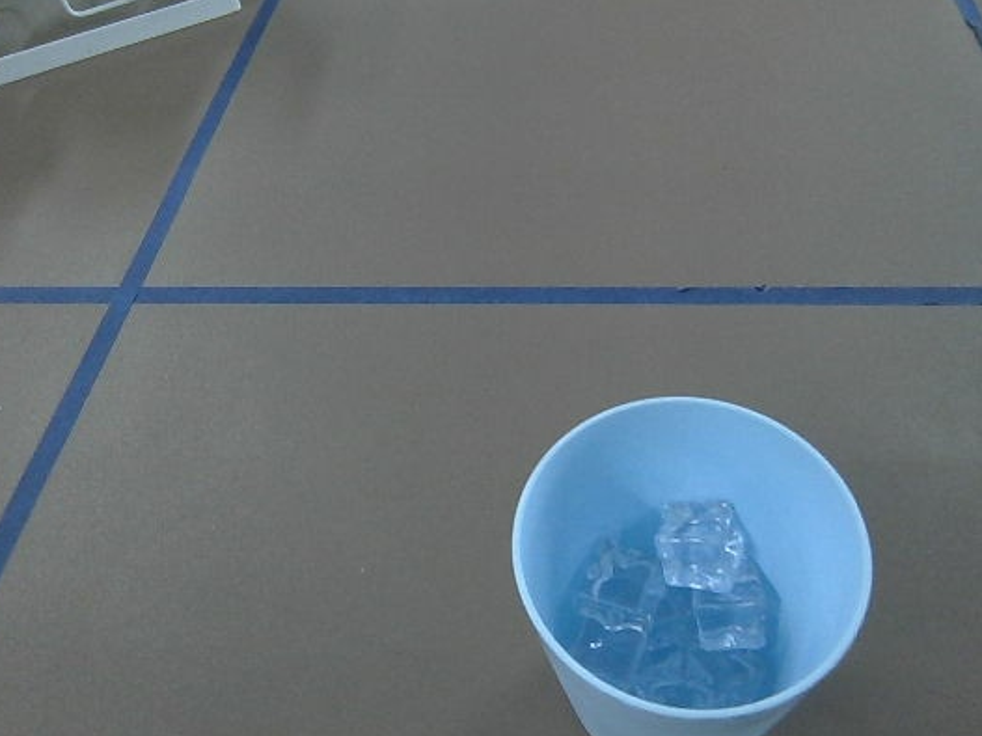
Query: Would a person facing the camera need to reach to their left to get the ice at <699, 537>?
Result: yes
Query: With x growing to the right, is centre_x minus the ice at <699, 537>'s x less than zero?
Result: yes
